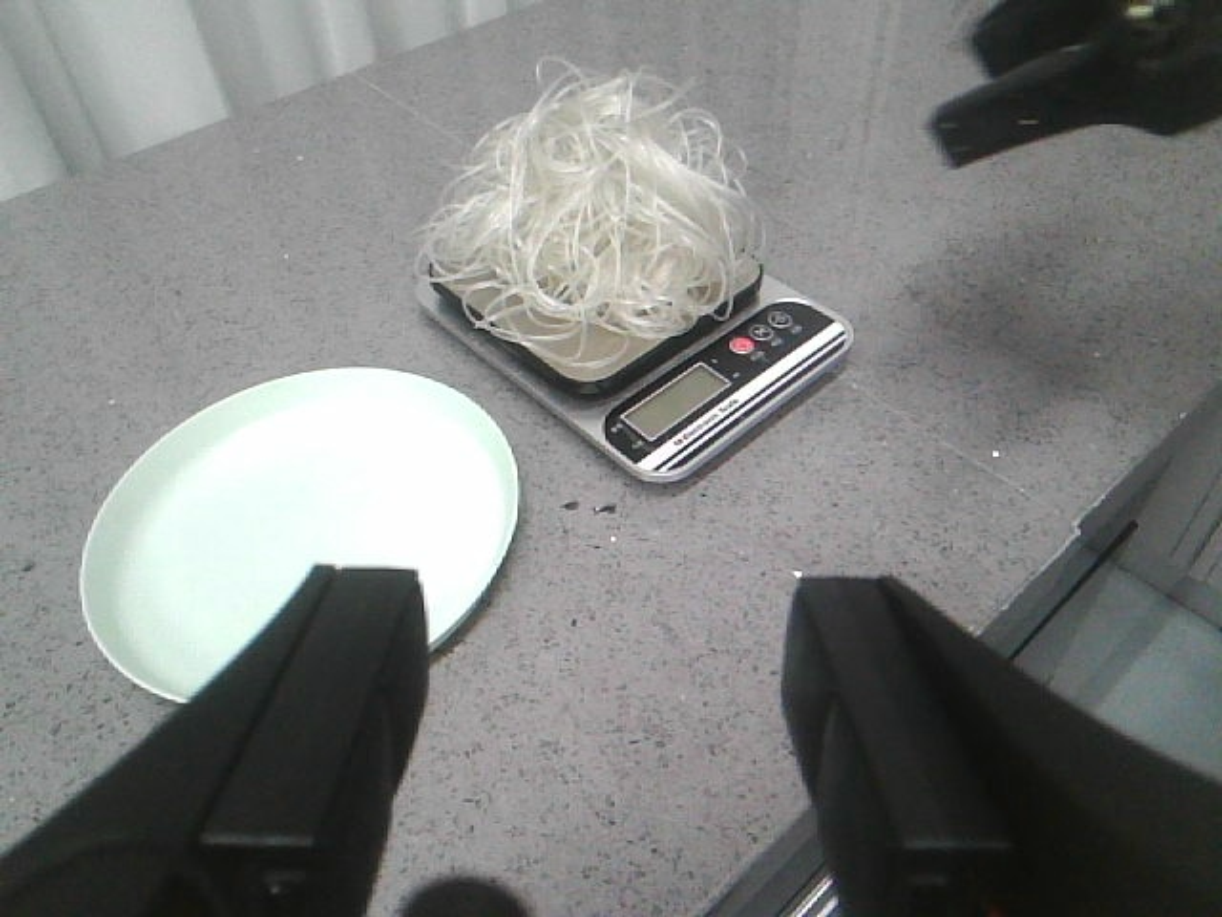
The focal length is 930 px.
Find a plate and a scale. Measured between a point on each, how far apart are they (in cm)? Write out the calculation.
Plate: at (329, 467), depth ≈ 44.3 cm
Scale: at (673, 402), depth ≈ 44.0 cm
Gap across the image ≈ 16.5 cm
Depth gap = 44.3 - 44.0 = 0.3 cm
Total distance = √(gap across the image² + depth gap²) = √(16.5² + 0.3²) = 16.5 cm
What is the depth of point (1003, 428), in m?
0.447
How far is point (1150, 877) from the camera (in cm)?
6.2
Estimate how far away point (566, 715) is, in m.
0.354
